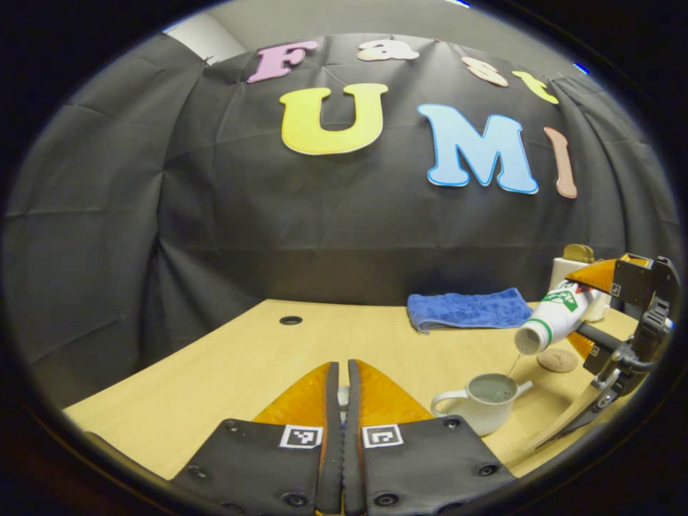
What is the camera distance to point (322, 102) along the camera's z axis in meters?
0.585

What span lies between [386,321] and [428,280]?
19.5 cm

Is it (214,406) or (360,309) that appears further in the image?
(360,309)

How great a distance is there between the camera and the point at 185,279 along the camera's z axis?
2.110ft

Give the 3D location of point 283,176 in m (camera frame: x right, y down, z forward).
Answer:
(-0.175, -0.270, 0.606)

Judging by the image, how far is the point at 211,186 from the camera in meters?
0.616

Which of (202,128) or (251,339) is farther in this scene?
(202,128)

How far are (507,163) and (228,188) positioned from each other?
88.0 cm

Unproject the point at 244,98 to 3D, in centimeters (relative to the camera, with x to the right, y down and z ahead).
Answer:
(-36.1, -67.5, 58.0)

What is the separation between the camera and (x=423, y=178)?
1.889 feet

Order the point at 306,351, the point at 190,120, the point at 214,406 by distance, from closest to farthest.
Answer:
the point at 214,406
the point at 306,351
the point at 190,120

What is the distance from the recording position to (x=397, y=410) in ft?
0.253

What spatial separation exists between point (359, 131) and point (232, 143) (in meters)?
0.412

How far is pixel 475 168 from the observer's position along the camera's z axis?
53.7 centimetres

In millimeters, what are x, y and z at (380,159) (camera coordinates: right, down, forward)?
(106, -316, 582)

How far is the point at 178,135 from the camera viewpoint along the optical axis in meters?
0.590

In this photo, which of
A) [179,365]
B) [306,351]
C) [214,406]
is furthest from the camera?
[306,351]

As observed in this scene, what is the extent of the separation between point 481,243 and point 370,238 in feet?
1.088

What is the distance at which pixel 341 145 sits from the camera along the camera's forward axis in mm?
578

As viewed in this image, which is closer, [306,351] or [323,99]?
[306,351]

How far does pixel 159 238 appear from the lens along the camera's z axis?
24.49 inches

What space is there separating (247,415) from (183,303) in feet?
2.134

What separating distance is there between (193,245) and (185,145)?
1.450ft
